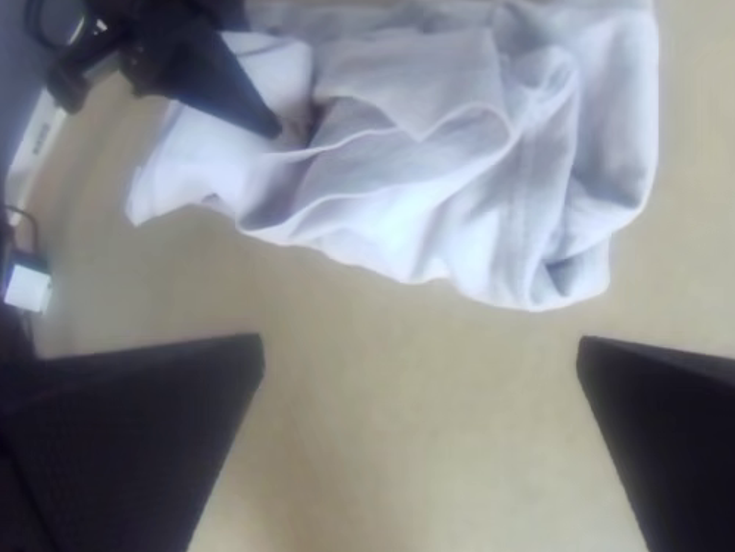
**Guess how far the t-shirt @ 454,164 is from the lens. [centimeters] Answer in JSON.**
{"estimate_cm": 19.2}

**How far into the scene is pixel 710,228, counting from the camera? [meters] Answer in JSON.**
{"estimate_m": 0.184}

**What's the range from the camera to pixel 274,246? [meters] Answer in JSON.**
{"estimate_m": 0.337}

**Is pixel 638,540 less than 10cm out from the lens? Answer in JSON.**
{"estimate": false}

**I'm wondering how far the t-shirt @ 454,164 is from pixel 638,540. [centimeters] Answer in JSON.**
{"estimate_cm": 18.1}

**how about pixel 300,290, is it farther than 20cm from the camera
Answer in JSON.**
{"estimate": true}

